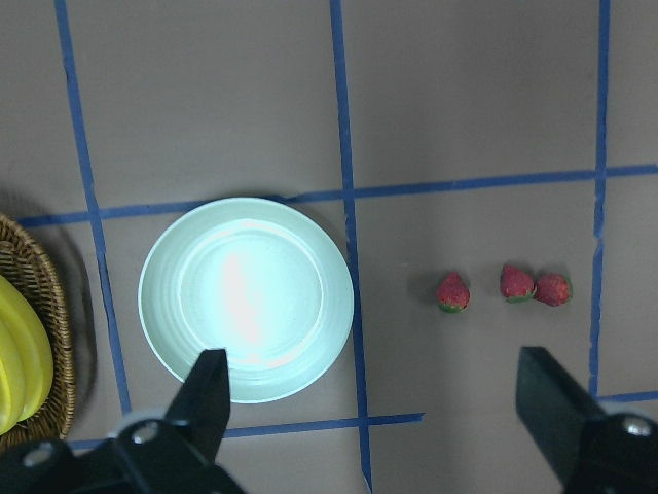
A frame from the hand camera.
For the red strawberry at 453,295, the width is 0.03m.
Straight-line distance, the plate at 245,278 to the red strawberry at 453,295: 0.20m.
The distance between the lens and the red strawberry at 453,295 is 0.44m.
